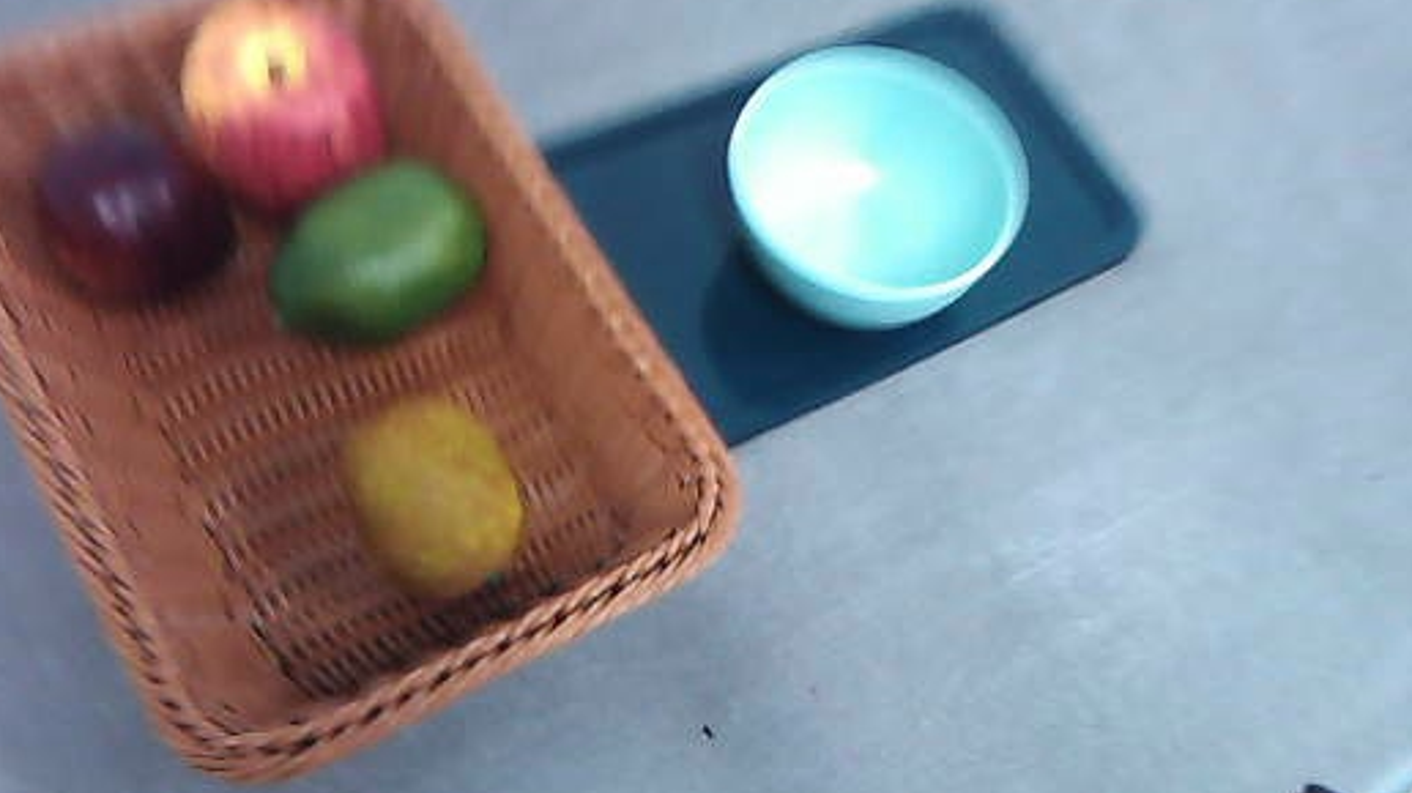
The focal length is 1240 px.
Does the yellowish fruit fit in 2.8 cm of space side to side? Write 1 for yes and 0 for no. 0
whats closer to the camera the dark plate or the yellowish fruit the yellowish fruit
how far is it the yellowish fruit located at column 436, row 490 to the dark plate located at column 655, row 200 19.8 cm
Which is nearer in depth, the wicker basket or the mint-teal bowl? the wicker basket
